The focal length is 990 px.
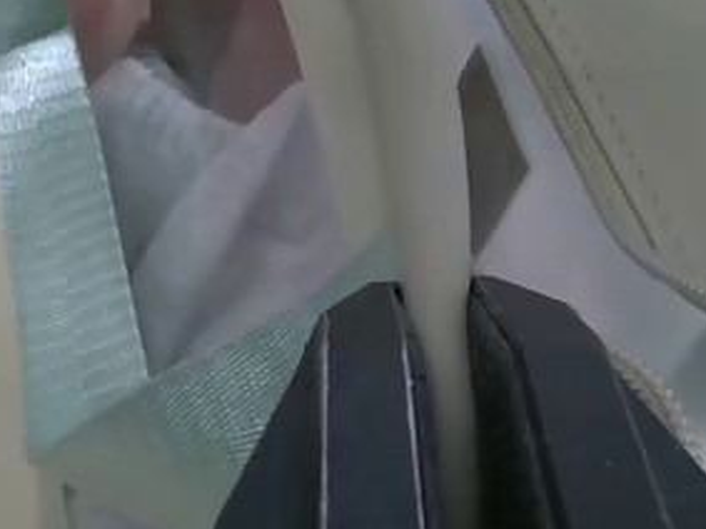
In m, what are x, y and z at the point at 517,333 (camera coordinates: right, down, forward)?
(0.013, 0.006, 0.079)

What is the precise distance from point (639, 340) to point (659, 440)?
0.040m

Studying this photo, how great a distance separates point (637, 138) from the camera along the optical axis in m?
0.119

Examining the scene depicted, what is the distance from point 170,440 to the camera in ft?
0.402

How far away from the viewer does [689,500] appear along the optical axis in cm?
6.5

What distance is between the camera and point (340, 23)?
0.364ft

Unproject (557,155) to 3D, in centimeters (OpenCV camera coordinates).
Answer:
(2.4, -1.3, 11.8)

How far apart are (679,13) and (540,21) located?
0.018 m

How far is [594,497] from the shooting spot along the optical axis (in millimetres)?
64

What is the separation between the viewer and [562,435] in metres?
0.069

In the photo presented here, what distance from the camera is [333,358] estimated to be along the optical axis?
3.02 inches

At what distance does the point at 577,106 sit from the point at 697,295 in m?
0.027

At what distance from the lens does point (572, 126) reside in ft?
0.385

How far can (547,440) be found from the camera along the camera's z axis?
0.068m

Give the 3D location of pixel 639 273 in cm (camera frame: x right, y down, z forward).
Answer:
(3.2, 0.1, 11.1)

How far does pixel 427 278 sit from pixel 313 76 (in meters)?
0.034

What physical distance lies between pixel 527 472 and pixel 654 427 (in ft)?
0.034
